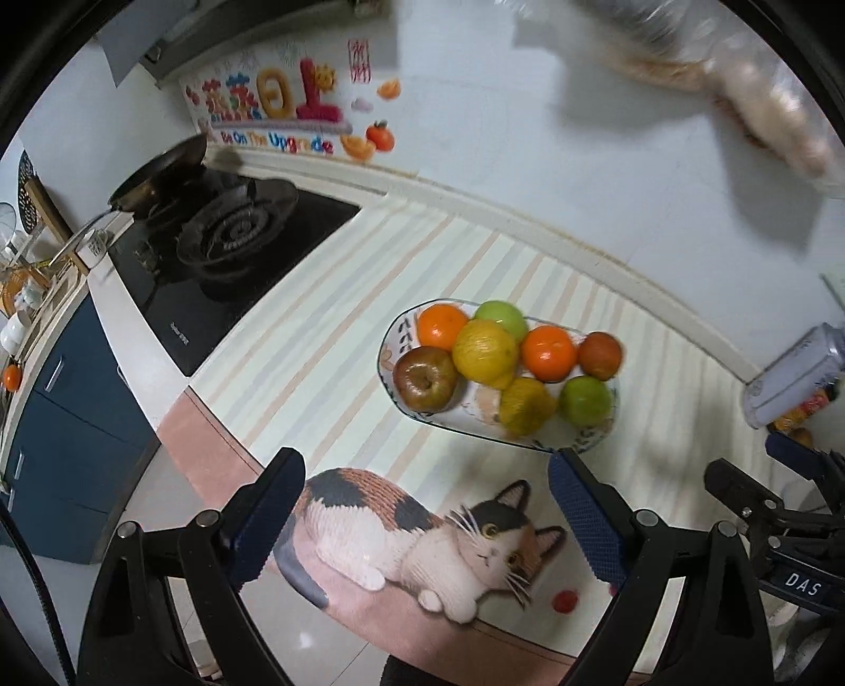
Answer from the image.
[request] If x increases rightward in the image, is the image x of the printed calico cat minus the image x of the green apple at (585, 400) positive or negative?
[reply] Negative.
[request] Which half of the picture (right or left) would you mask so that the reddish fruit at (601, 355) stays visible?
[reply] Left.
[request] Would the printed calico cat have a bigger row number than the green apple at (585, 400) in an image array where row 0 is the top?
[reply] Yes.
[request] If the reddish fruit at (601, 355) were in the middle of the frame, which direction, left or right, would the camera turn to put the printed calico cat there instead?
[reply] Left.
